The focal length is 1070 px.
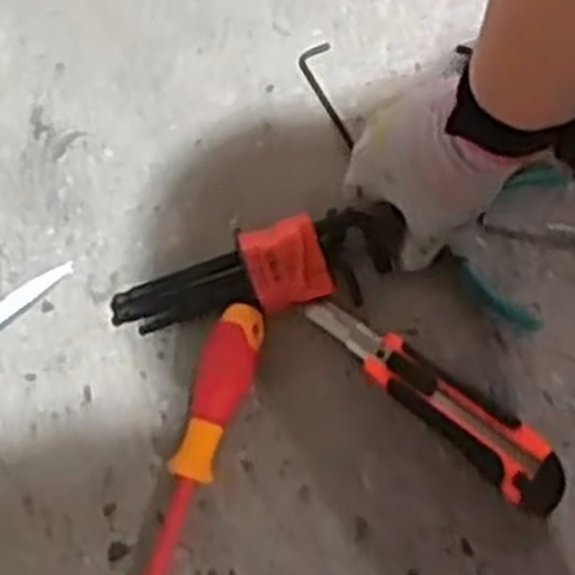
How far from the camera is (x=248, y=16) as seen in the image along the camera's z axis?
0.768 m

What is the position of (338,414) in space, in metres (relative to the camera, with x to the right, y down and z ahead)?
(0.032, 0.079, 0.672)

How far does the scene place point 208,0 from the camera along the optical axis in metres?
0.792

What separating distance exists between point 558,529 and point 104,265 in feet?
1.085

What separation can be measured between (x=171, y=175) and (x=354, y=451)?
0.223 meters

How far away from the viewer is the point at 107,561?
2.116 feet

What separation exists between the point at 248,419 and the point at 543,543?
19.2 centimetres

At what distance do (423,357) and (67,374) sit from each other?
22.6cm

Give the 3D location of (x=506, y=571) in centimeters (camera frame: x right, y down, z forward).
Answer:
(12.9, 16.6, 63.8)

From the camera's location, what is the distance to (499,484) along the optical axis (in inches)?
25.62

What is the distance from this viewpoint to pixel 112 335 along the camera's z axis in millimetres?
694

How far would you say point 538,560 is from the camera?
640 mm

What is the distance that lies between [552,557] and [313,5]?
0.417 meters

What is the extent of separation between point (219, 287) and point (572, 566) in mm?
275

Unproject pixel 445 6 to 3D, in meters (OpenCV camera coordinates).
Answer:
(0.119, -0.210, 0.783)

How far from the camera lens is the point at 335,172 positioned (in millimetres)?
742

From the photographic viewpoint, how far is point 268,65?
0.761 metres

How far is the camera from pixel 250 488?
2.150 feet
